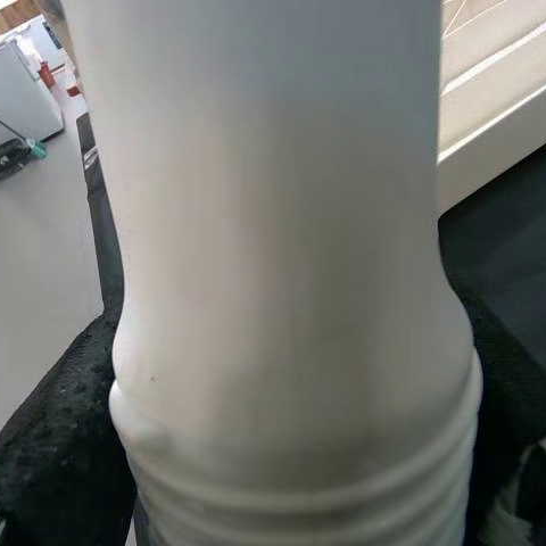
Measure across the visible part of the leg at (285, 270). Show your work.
Real size ~ 4.4 cm
Endpoints: (125, 288), (439, 253)
Apparent size = sqrt((439 - 125)**2 + (288 - 253)**2) = 316 px
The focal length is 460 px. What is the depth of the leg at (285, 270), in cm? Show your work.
Depth = focal length * real size / apparent size = 460 * 4.4 / 316 = 6.4 cm
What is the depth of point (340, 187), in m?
0.059
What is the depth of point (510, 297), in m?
0.192
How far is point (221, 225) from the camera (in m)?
0.060
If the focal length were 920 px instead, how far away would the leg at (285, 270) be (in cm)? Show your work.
Depth = focal length * real size / apparent size = 920 * 4.4 / 316 = 12.8 cm
